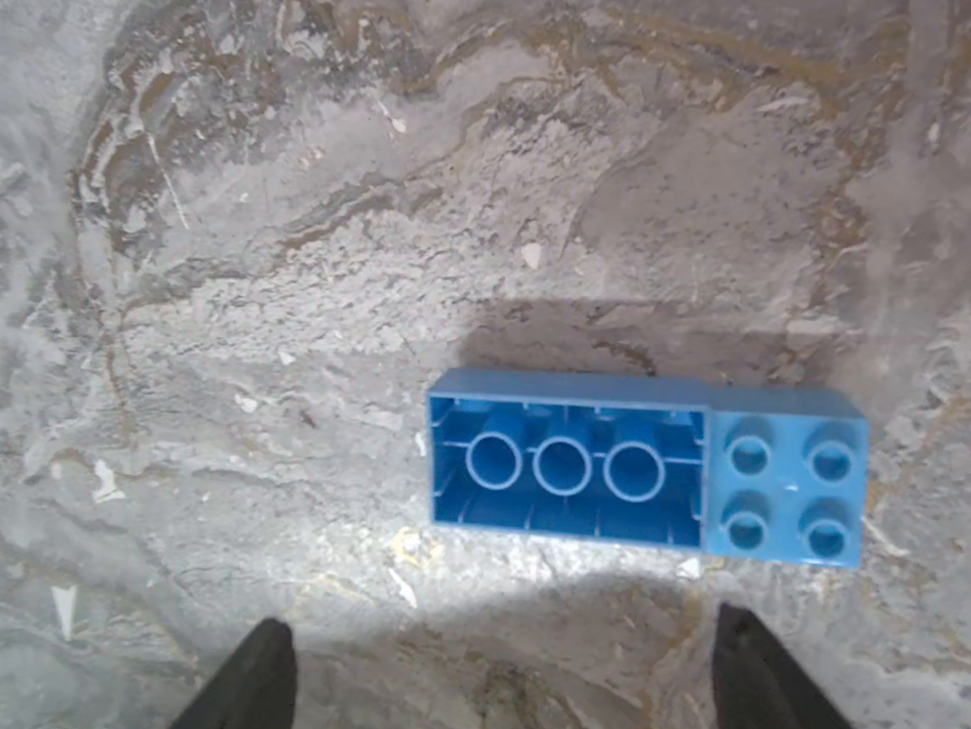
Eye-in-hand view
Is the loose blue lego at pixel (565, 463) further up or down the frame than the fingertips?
The loose blue lego at pixel (565, 463) is further up in the frame.
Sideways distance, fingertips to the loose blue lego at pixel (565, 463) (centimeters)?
From here, 1.8 centimeters right.
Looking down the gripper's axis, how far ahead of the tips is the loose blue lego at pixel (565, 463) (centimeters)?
Still 5.4 centimeters.
